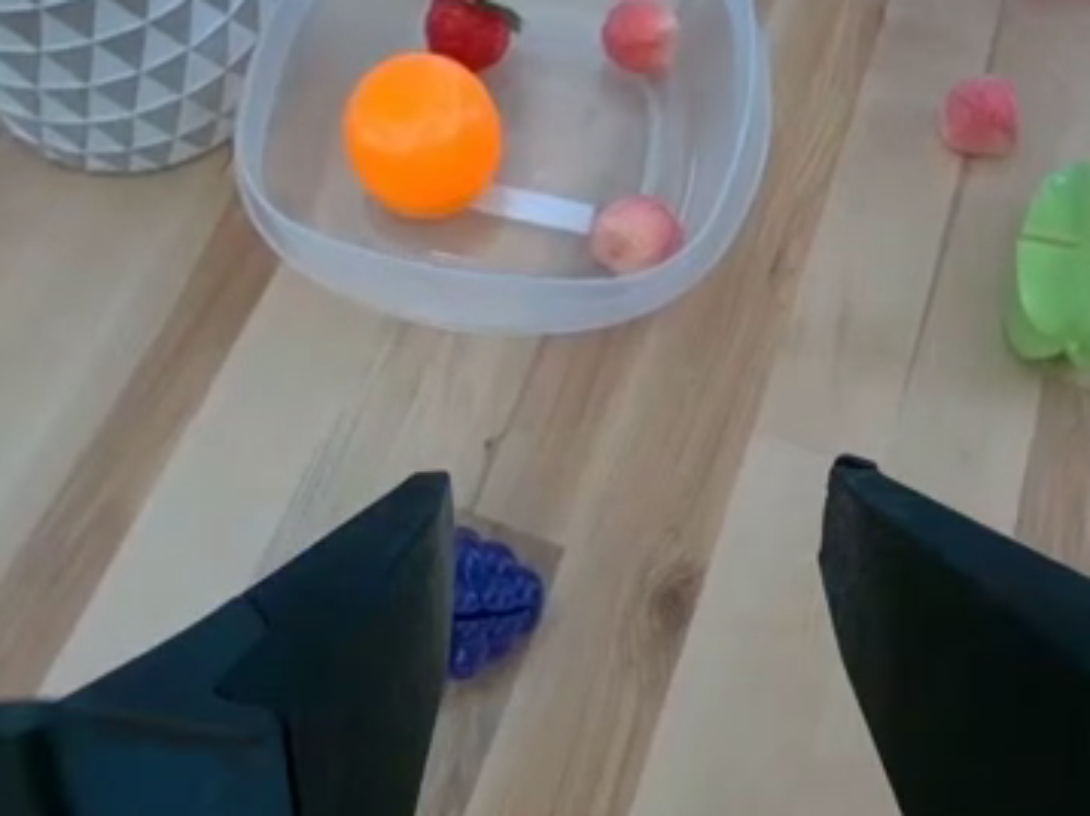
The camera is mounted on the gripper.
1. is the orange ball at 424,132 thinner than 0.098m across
yes
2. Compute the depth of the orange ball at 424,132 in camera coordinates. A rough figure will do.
32cm
